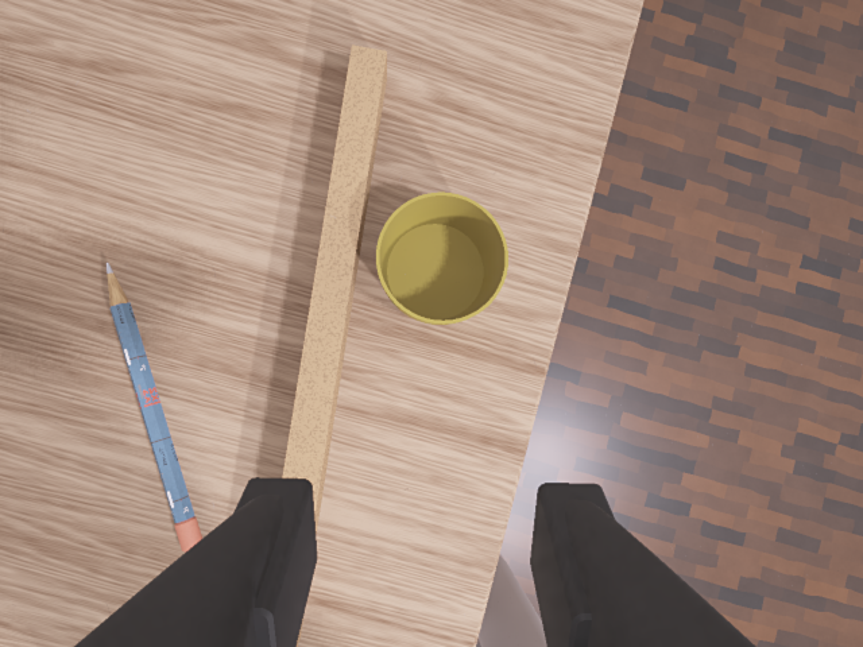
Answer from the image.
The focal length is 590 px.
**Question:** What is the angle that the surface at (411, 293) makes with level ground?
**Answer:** about 0 deg

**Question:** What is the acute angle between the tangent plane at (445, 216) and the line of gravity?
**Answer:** about 7 deg

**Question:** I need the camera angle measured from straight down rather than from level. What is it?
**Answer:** about 6 deg

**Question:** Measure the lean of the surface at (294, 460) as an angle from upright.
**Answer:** about 90 deg

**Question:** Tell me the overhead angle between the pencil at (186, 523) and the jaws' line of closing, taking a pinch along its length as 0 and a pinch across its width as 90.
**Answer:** about 71 deg

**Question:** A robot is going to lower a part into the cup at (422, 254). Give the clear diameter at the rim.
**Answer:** about 5 cm

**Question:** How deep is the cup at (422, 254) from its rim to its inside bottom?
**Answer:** about 4 cm

